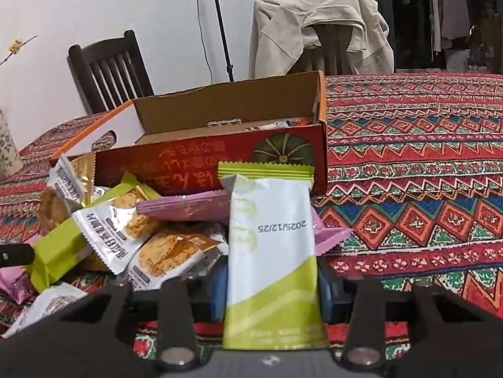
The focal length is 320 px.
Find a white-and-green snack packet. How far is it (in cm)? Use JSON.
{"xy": [272, 293], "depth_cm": 11.1}
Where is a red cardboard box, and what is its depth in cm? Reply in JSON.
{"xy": [191, 140], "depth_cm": 27.9}
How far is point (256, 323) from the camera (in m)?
0.102
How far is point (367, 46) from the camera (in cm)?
110.4
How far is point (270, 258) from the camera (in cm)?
12.2
